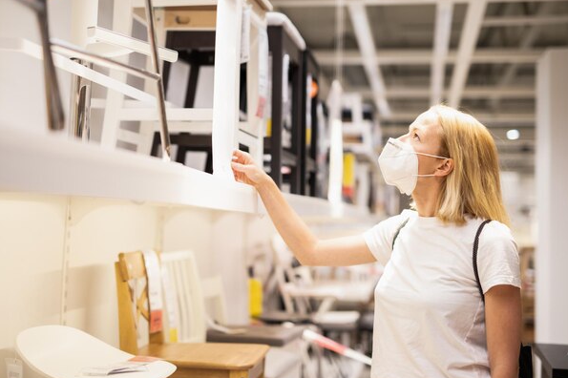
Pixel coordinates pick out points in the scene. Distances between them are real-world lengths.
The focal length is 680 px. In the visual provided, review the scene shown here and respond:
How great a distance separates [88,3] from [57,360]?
1.08 m

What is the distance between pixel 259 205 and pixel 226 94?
15.4 inches

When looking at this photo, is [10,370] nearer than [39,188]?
No

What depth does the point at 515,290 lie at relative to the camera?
70.0 inches

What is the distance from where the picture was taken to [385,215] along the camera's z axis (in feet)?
30.5

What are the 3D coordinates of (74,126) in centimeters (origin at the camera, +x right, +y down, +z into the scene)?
(-59, -18, 191)

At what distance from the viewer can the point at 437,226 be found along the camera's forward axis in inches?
75.8

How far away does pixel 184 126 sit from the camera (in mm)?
2534

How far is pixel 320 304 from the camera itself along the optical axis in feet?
24.3

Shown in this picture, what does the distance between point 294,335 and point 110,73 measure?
173 centimetres

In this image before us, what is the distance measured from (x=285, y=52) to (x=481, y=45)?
5113 mm

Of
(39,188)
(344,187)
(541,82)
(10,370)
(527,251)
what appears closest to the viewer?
(39,188)

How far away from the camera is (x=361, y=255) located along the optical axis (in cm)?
224

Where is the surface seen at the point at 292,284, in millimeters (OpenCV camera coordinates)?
(74, 824, 5831)

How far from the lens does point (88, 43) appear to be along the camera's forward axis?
6.58ft

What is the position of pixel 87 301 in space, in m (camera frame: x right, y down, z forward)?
(-0.80, 0.46, 2.77)

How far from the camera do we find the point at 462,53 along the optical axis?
5949 mm

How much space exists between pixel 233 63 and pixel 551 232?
3405mm

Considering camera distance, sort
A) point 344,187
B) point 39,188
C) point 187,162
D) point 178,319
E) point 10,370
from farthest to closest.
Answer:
point 344,187 → point 187,162 → point 178,319 → point 10,370 → point 39,188

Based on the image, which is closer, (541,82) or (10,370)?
(10,370)

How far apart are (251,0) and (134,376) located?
1.36 meters

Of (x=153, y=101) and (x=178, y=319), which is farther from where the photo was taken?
(x=178, y=319)

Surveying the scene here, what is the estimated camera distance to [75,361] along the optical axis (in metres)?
2.13
